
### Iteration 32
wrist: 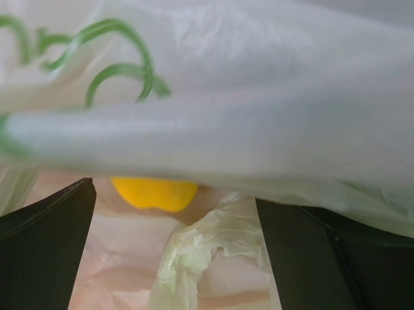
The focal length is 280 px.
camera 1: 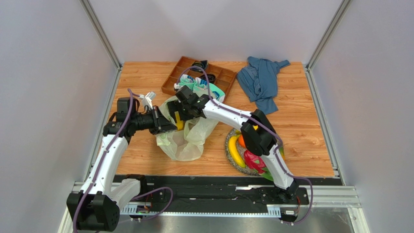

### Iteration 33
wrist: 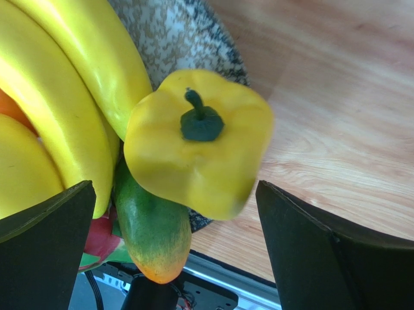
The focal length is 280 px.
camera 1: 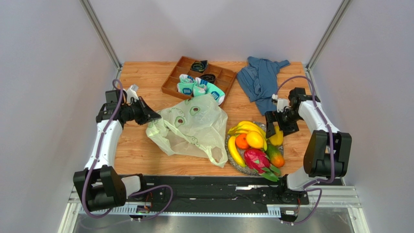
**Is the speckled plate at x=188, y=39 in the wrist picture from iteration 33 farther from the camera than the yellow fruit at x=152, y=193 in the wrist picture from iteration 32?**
no

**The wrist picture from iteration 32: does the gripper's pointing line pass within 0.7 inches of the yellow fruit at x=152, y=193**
no

